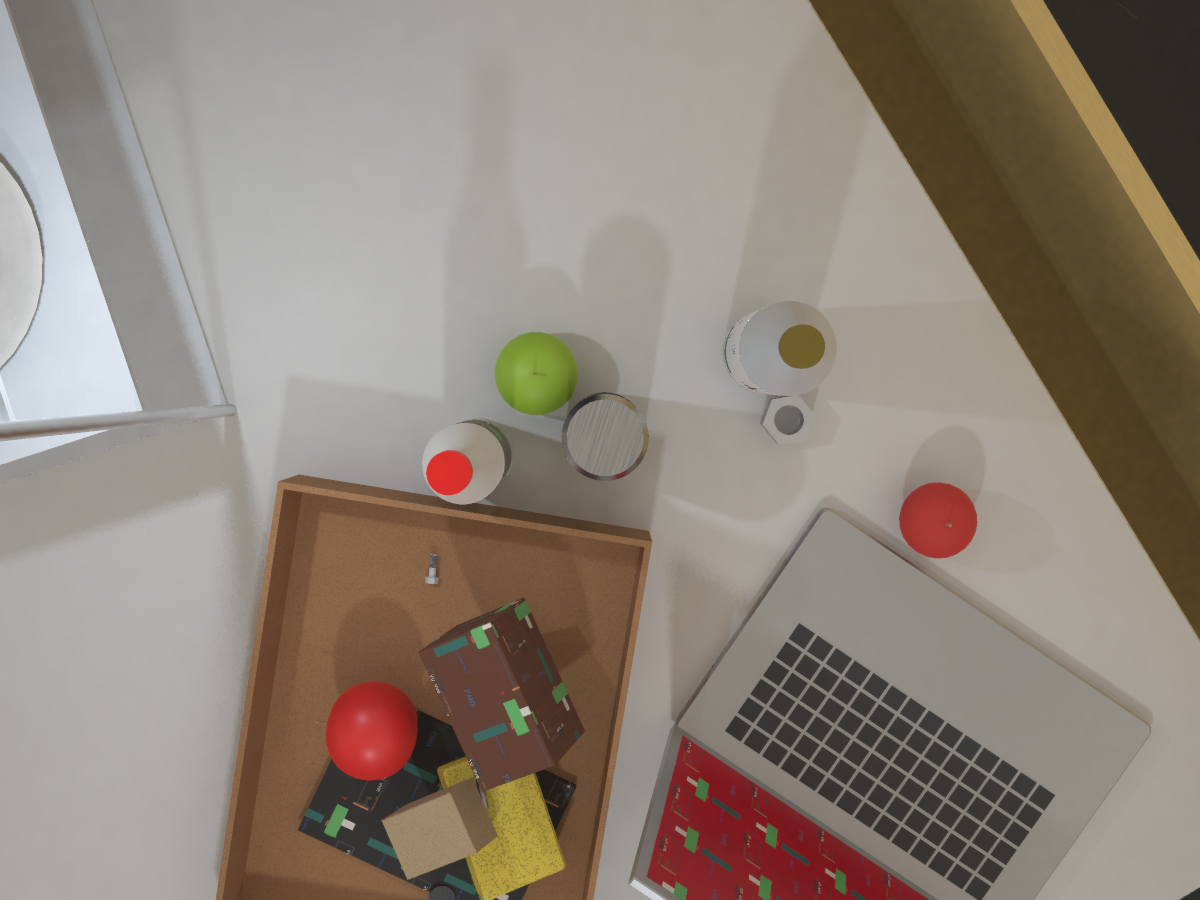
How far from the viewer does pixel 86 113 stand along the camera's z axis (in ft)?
3.679

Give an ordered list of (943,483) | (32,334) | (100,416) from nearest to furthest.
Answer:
(100,416) < (32,334) < (943,483)

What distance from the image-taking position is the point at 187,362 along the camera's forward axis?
1.133m

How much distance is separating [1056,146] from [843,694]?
0.477m

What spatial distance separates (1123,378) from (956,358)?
0.631 feet

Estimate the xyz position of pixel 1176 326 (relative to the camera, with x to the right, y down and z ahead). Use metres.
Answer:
(0.447, -0.096, 1.049)

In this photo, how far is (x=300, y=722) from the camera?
45.39 inches

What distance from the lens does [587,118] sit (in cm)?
112.8

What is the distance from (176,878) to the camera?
1.163 metres

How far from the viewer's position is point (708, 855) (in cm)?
102.0

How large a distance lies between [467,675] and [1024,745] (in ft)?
1.578

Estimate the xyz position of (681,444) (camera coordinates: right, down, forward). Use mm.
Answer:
(69, -5, 1143)

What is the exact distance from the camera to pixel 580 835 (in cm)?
115.8

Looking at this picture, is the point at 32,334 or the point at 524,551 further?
the point at 524,551

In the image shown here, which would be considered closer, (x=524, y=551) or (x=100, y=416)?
(x=100, y=416)

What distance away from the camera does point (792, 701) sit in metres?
1.142

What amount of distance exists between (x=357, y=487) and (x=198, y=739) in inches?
10.34
